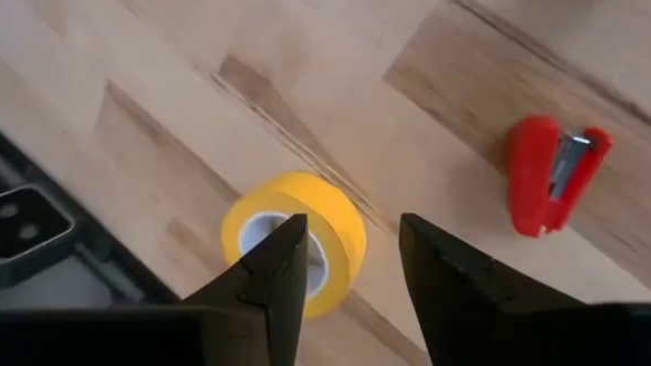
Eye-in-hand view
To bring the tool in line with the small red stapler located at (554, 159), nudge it right.
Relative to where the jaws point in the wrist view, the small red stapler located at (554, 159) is 1.8 centimeters up.
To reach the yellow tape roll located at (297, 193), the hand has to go left.
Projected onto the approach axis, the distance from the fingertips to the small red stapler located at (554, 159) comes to 1.3 centimeters.
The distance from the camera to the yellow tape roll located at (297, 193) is 15.3 centimeters.
